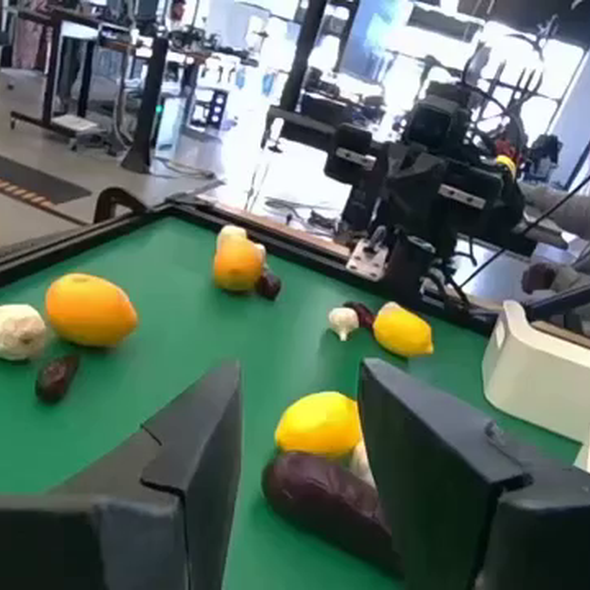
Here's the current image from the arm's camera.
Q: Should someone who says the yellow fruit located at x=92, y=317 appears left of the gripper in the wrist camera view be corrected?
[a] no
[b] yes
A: a
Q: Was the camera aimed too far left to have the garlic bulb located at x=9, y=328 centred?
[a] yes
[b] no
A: b
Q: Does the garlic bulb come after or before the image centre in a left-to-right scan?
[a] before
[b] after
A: a
